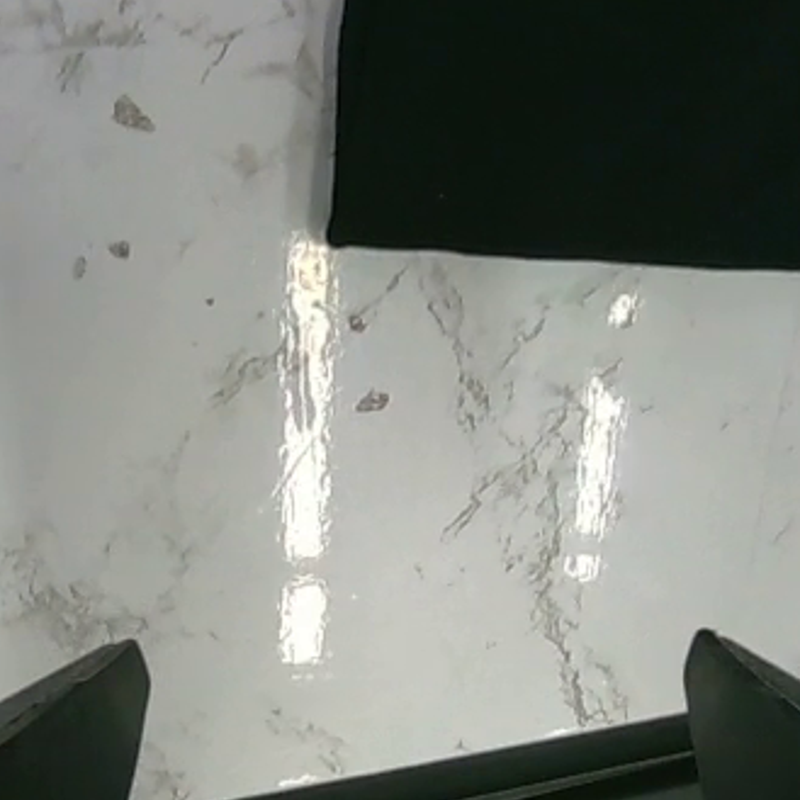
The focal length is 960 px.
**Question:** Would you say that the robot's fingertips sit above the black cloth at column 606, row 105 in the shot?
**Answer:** no

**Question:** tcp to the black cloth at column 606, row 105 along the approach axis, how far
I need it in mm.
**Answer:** 203 mm

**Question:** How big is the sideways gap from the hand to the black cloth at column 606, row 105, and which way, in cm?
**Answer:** 5.8 cm right

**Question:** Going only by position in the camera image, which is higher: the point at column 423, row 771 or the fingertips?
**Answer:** the fingertips

